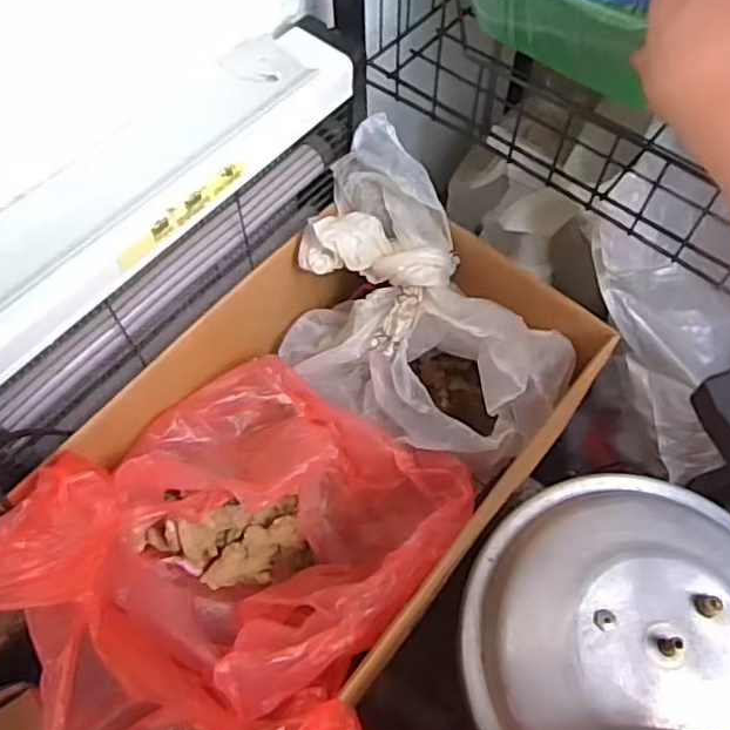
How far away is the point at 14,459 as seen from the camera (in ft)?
1.335

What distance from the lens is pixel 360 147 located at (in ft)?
1.582

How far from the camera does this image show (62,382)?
0.405 m

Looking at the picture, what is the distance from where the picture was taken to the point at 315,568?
0.460 metres

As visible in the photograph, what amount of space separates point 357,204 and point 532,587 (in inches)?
11.75

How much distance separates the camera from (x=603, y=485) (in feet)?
1.602

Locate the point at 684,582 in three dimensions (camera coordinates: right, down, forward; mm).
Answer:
(214, 146, 430)

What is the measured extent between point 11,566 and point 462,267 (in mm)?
353

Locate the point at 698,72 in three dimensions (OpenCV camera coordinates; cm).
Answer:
(15.8, -13.6, 31.7)

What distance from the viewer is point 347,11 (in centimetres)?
43.3

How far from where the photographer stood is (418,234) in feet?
1.644

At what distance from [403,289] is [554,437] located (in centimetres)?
17.0

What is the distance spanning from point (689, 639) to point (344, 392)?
285 millimetres

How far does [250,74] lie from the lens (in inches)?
16.40

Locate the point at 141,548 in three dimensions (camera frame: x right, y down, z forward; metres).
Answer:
(-0.148, 0.124, 0.441)

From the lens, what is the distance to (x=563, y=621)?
419 millimetres

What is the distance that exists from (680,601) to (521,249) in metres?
0.307
